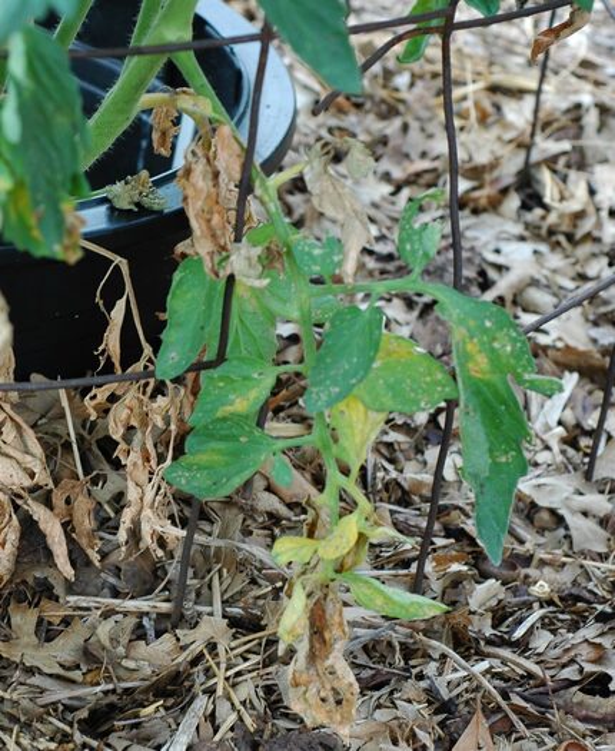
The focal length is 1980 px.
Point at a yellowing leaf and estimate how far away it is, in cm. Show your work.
Position in the image: (391, 598)
Edge pixels: (339, 578), (445, 611)
Apparent size = √((445 - 339)² + (611 - 578)²) = 111 px
Actual size ≈ 5.3 cm
Depth = focal length · actual size / apparent size = 1980 · 5.3 / 111 = 94.5 cm
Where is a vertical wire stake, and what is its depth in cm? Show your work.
Position in the image: (230, 291)
Edge pixels: (175, 625), (265, 25)
Apparent size = √((265 - 175)² + (625 - 25)²) = 607 px
Actual size ≈ 28.2 cm
Depth = focal length · actual size / apparent size = 1980 · 28.2 / 607 = 92.0 cm
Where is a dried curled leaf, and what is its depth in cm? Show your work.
Position in the image: (212, 198)
Edge pixels: (213, 276), (220, 126)
Apparent size = √((220 - 213)² + (276 - 126)²) = 150 px
Actual size ≈ 6.9 cm
Depth = focal length · actual size / apparent size = 1980 · 6.9 / 150 = 91.1 cm
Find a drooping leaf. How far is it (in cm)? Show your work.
Position in the image: (489, 406)
Edge pixels: (481, 301), (501, 558)
Apparent size = √((501 - 481)² + (558 - 301)²) = 258 px
Actual size ≈ 11.9 cm
Depth = focal length · actual size / apparent size = 1980 · 11.9 / 258 = 91.3 cm
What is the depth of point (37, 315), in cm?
113.8
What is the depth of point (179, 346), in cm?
93.3
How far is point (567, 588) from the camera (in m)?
1.224
